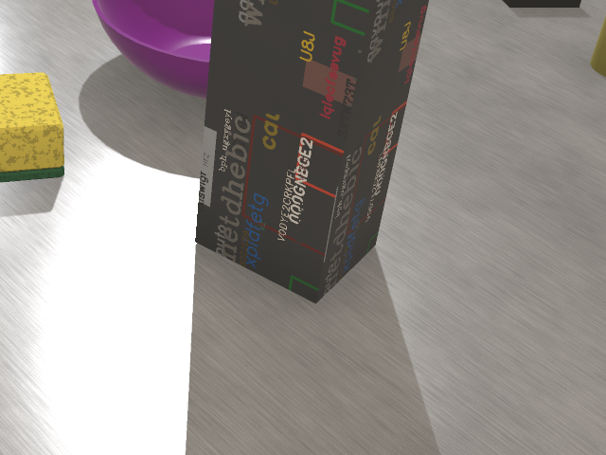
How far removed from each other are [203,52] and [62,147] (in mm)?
177

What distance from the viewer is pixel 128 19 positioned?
674 millimetres

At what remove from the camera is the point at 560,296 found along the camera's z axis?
0.528 metres

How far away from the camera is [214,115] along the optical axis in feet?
1.556

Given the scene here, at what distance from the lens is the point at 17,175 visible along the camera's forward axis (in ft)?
1.789

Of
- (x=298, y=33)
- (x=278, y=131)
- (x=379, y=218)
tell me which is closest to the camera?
(x=298, y=33)

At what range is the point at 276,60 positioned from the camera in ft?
1.440

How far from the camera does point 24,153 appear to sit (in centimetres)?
53.8

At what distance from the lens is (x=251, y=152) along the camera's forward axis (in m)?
0.472

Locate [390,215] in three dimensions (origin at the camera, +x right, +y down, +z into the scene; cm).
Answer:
(5.1, -0.7, 56.8)

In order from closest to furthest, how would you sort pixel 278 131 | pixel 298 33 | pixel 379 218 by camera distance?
pixel 298 33, pixel 278 131, pixel 379 218

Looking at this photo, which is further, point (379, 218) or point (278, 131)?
point (379, 218)

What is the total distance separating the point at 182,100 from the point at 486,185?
203 millimetres

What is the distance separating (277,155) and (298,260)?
56 mm

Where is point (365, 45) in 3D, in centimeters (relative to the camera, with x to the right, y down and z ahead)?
(2.7, -7.7, 41.3)

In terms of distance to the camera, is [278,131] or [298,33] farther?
[278,131]

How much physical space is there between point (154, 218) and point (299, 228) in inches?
3.88

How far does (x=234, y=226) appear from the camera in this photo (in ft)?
1.648

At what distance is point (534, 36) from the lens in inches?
31.42

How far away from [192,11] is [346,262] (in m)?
0.284

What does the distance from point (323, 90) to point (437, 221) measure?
0.538ft

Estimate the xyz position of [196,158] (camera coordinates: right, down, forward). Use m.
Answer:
(-0.064, -0.041, 0.589)
